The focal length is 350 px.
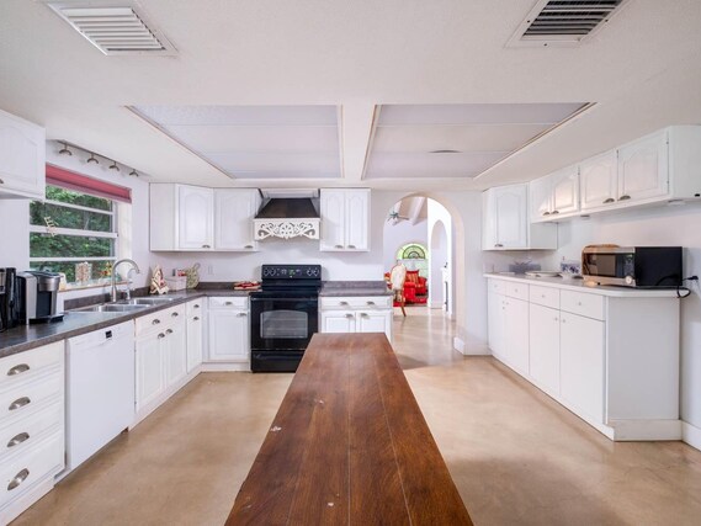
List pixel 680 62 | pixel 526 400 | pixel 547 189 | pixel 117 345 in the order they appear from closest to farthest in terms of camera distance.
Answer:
pixel 680 62
pixel 117 345
pixel 526 400
pixel 547 189

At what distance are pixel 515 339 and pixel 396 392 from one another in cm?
304

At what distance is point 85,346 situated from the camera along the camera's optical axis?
2.16 meters

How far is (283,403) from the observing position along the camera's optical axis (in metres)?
1.27

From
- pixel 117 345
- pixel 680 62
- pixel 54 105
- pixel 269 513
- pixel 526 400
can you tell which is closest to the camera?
pixel 269 513

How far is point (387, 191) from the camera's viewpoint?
183 inches

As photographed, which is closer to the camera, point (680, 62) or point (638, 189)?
point (680, 62)

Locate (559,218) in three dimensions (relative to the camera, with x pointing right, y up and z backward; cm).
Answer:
(218, 46, -373)

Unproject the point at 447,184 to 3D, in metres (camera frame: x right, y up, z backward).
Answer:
(1.17, 0.95, -4.28)

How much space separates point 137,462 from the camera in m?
2.27

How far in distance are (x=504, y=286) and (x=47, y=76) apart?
170 inches

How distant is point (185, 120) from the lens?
2.35 metres

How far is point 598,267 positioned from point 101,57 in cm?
358

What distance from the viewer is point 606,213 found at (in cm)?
340

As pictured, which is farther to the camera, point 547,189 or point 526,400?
point 547,189

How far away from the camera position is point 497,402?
10.5 feet

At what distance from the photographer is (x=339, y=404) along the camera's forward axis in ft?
4.22

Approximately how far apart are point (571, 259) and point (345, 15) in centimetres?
380

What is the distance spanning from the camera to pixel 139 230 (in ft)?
12.8

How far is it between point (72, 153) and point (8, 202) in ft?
2.35

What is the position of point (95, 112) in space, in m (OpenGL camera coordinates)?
(-1.56, 0.92, -2.13)

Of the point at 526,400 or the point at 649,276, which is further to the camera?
the point at 526,400

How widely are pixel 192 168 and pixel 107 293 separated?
146cm
